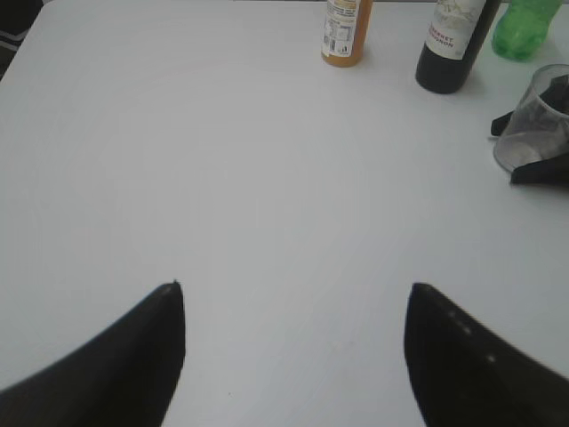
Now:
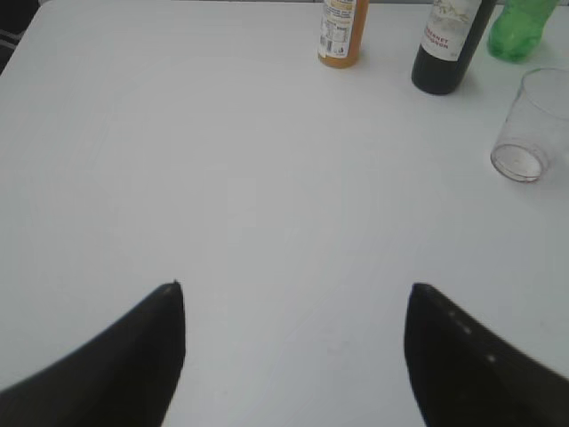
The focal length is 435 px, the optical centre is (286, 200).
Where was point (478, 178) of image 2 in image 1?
[483, 177]
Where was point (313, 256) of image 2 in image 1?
[316, 256]
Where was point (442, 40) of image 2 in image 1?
[446, 39]
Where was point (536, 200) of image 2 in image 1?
[541, 200]
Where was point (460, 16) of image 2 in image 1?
[465, 14]
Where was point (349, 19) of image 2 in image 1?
[353, 17]
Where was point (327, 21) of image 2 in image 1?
[331, 20]
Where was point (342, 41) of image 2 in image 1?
[346, 40]
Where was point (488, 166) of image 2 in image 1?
[491, 164]
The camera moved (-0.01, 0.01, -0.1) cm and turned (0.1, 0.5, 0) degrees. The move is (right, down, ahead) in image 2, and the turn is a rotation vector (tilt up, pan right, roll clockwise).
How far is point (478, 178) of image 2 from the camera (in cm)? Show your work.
Same point in image 1: (483, 177)
Lens distortion: small
With the camera's turn undone = (483, 177) rotated by (-0.1, -0.5, 0) degrees = (478, 178)
Shift in x = 478 − 478 = 0 px, too small to triangulate
Depth by eye ≈ 44.0 cm
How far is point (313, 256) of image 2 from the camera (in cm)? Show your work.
Same point in image 1: (316, 256)
Lens distortion: small
With the camera's turn undone = (316, 256) rotated by (-0.1, -0.5, 0) degrees = (312, 257)
Shift in x = 312 − 313 = -1 px, too small to triangulate
Depth by eye ≈ 37.4 cm
